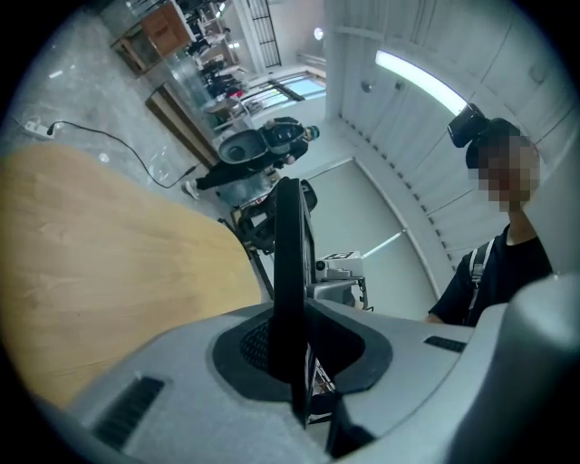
Looking through the camera, the spot at (367, 187) is about 2.35m away.
The distance from the spot at (367, 187) to the spot at (383, 203) is 0.43m.
The spot at (224, 130) sits 2.16m from the camera.
Relative to the camera, the spot at (360, 137) sits at a depth of 2.32m.
